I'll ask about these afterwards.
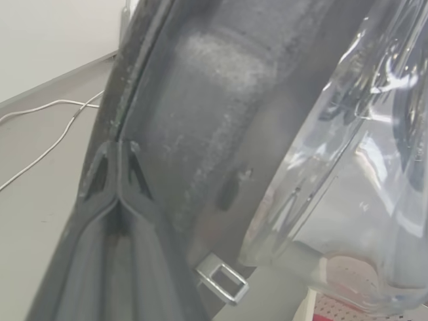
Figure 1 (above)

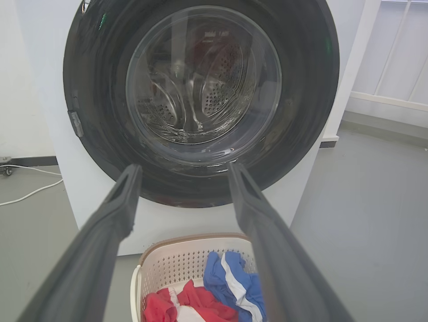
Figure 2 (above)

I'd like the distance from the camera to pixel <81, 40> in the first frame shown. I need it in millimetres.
Around 1041 mm
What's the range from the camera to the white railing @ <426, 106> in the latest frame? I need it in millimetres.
Around 1552 mm
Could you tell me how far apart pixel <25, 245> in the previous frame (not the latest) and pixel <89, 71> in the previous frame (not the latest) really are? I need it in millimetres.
Around 827 mm
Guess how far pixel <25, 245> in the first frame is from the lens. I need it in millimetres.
Around 622 mm
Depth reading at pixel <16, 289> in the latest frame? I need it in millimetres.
Around 521 mm
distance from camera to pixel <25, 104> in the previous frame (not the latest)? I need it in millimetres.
Around 977 mm
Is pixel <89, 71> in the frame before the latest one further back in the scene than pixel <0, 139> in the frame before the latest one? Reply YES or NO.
YES
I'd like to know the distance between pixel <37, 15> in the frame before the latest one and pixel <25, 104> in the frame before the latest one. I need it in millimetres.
Around 315 mm
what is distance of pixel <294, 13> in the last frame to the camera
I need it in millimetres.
Around 349 mm
